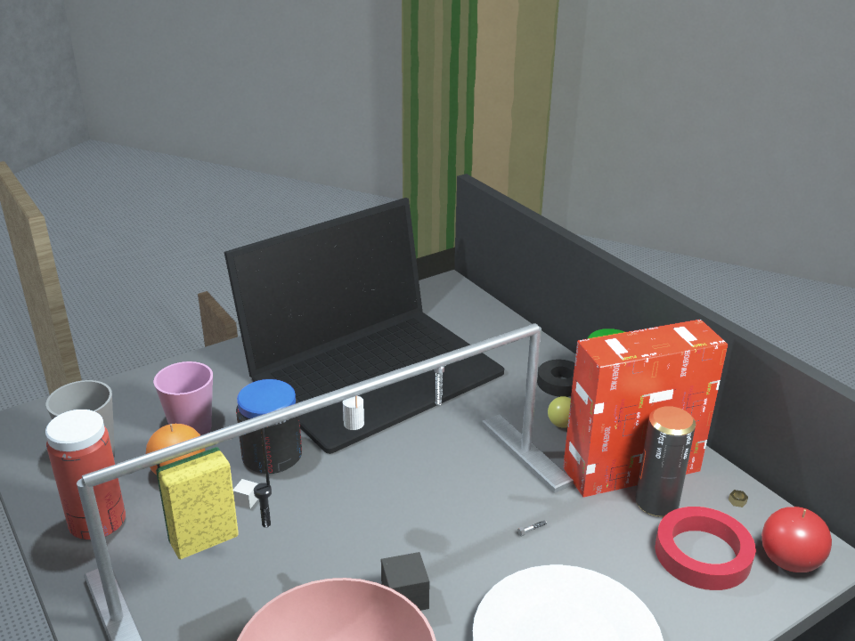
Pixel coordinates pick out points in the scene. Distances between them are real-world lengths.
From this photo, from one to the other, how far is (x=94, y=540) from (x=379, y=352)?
0.582 m

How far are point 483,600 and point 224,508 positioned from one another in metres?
0.292

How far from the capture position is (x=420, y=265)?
8.379 feet

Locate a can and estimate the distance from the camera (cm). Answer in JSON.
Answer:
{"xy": [664, 460], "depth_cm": 106.3}

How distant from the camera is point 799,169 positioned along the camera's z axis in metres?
3.387

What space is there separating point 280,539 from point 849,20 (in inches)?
112.91

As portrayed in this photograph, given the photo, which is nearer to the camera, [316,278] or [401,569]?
[401,569]

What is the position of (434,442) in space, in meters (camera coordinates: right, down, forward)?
(0.009, 0.164, 1.231)

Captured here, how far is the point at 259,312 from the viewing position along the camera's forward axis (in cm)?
131.7

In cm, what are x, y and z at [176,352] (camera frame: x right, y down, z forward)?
(-84.8, 10.7, 308.8)

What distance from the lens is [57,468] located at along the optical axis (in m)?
1.012

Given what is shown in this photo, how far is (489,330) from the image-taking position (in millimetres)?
1473

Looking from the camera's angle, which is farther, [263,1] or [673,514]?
[263,1]

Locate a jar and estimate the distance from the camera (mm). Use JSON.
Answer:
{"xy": [277, 435], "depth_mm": 1137}

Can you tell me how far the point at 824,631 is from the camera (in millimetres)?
1160

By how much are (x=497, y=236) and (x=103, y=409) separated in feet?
2.277

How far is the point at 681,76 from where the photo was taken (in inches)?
133.92

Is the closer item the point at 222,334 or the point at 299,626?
the point at 299,626

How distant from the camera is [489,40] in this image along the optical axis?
2829 mm
